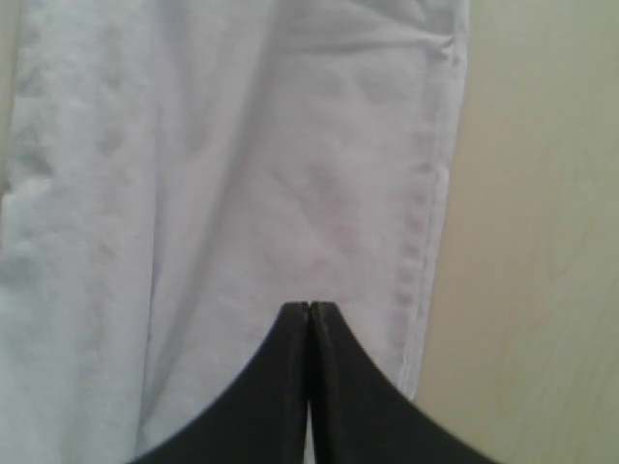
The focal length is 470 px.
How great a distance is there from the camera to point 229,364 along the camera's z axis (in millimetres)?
220

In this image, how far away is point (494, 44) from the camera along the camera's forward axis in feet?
0.787

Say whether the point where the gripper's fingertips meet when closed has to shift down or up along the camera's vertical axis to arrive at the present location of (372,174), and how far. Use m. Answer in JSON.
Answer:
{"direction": "up", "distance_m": 0.049}

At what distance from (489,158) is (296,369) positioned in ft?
0.610

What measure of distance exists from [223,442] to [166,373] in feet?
0.560

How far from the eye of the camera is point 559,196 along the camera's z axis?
23.8 cm

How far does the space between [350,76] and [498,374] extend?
0.524 feet

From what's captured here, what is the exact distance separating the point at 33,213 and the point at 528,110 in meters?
0.237

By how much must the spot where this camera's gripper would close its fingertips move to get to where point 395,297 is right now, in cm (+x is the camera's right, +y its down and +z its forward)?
(4.0, 0.9, 10.8)

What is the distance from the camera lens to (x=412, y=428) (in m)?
0.067

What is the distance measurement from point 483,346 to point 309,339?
16.3 centimetres

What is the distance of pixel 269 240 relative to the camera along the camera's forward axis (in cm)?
22.5

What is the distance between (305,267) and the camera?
22.4 cm

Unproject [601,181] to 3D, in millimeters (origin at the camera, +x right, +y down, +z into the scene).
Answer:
(146, -15, 239)

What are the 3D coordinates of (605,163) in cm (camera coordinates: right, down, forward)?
(14.9, -2.3, 24.0)

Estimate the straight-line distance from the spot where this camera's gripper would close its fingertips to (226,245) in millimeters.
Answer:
113

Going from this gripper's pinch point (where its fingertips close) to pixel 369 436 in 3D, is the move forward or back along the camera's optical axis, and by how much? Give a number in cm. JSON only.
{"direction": "back", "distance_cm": 5.5}

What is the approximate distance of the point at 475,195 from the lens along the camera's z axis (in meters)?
0.235

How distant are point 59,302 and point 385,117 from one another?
17.0 centimetres

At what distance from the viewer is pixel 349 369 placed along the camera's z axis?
0.084m

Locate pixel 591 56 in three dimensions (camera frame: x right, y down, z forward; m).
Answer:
(0.143, -0.078, 0.243)

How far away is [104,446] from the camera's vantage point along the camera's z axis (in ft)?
0.685
